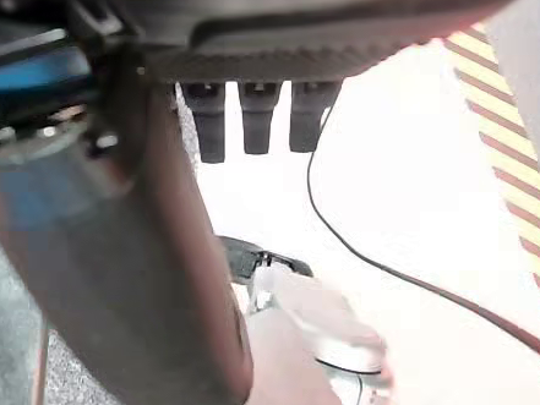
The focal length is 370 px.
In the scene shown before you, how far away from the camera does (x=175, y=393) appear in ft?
0.278

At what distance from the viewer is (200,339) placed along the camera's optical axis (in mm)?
80

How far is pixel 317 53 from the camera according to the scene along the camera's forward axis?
0.057 metres

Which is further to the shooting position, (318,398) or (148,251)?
(318,398)

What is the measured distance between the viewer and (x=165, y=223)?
6.1cm

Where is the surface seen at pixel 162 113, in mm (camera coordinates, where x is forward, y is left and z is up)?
(59, 18, 15)

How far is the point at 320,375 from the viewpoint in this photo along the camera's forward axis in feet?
0.626

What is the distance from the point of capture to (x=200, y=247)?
0.072 m

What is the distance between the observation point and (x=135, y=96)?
0.173 ft

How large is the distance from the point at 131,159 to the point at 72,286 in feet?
0.078

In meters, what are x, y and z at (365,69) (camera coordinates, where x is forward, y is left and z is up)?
(0.068, -0.017, 0.024)

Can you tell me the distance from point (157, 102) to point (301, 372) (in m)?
0.163

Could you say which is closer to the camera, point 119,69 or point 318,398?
point 119,69

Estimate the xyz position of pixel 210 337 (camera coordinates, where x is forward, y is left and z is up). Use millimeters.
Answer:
(82, 14, -30)

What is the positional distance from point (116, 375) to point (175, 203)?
0.133 feet

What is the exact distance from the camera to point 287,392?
162 mm

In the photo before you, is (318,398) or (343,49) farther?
(318,398)

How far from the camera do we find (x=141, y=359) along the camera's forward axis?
2.86 inches

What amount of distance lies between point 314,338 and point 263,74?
227mm

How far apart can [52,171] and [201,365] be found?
0.193 ft
